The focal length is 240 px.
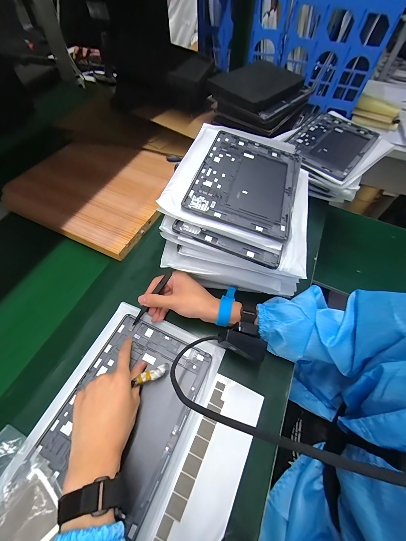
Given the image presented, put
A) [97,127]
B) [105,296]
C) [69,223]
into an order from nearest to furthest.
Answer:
[105,296] < [69,223] < [97,127]

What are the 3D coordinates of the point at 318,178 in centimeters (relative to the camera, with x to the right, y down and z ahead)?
(25.5, -20.4, 52.0)

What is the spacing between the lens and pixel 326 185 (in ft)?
1.712

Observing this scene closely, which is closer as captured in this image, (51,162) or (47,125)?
(51,162)

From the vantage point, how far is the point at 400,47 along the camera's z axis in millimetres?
1215

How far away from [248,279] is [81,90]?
1.116 metres

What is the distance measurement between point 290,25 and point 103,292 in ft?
3.107

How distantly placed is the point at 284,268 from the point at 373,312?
123 mm

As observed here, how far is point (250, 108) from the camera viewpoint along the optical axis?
57.2 cm

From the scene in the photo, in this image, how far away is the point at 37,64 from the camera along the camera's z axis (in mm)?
1004

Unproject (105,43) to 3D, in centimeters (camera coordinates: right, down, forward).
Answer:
(-38.8, -90.5, 93.3)

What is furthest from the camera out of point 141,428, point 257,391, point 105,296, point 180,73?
point 180,73

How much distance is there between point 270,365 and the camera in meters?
0.400

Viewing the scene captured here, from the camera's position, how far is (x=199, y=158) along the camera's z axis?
0.430 meters

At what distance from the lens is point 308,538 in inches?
14.89

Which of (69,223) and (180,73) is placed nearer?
(69,223)

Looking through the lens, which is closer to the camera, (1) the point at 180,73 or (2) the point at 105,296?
(2) the point at 105,296

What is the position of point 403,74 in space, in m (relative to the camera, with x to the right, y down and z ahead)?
(1.123, -1.104, 1.323)

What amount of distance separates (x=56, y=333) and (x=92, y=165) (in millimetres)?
431

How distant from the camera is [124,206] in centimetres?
53.4

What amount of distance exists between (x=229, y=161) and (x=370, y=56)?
55.7 centimetres

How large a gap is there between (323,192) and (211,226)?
35.7 centimetres

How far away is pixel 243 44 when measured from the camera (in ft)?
2.372
